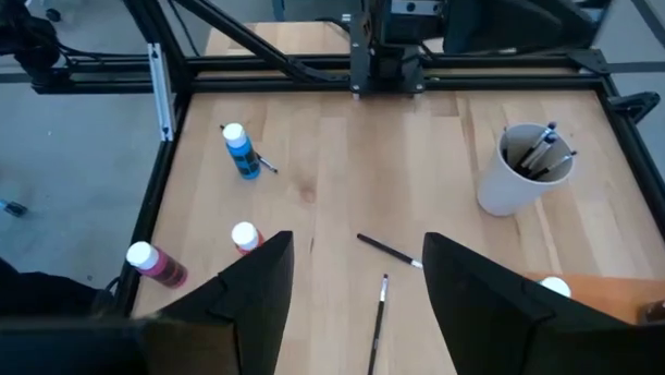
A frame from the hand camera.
> distance from point 653,269 to point 554,28? Give it in cm.
43.5 cm.
> distance from point 267,144 to point 540,97? Give it in cm.
47.4 cm.
> distance from point 566,194 to point 352,301? Give it in cm.
35.2 cm.
> Which is closer to the camera if you compare point 540,97 and point 554,28?
Point 554,28.
> More than 20 cm between the camera and point 267,144?
Yes.
> From the viewpoint of this shot, is point 566,194 under 80 cm away?
Yes.
> More than 23 cm between the camera and point 653,269?
Yes.
> Give me the depth of point 352,301. Give it in cm.
45.5 cm.
